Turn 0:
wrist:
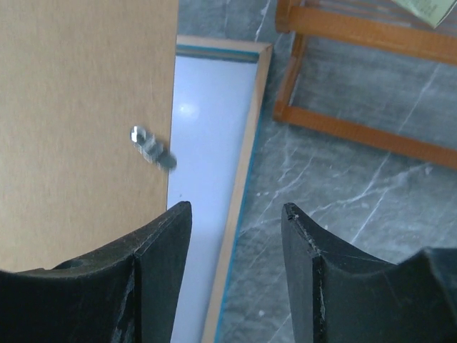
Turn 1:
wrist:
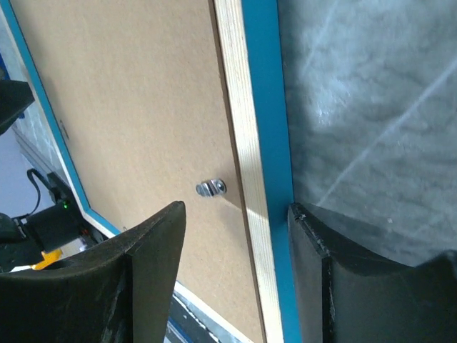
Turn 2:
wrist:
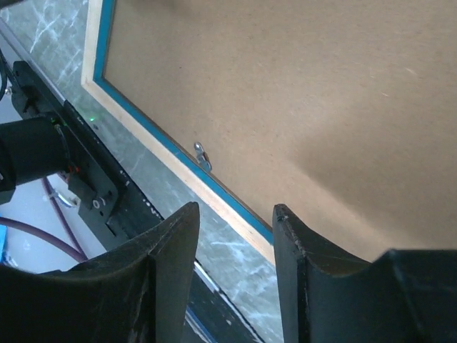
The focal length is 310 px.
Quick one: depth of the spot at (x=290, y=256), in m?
0.083

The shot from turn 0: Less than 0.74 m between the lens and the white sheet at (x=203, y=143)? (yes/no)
Yes.

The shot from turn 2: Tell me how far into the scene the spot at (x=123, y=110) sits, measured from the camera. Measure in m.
0.252

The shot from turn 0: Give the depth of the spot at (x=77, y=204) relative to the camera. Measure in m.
0.112

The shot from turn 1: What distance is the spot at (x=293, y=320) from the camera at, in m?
0.166

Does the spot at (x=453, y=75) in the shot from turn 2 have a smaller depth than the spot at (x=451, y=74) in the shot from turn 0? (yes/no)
Yes.

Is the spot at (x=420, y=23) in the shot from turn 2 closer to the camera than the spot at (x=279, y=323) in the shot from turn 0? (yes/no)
Yes.

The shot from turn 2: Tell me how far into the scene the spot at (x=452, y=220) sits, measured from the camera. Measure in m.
0.142

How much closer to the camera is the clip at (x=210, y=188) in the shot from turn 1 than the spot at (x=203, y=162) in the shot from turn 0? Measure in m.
0.240

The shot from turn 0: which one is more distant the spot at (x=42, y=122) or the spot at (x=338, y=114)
spot at (x=338, y=114)

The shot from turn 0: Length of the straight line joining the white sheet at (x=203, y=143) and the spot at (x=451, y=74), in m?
0.328

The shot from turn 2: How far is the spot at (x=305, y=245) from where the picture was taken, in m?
0.088

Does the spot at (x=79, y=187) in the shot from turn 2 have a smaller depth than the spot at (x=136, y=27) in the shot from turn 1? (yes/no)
No.

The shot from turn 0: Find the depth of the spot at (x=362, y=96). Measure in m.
0.389

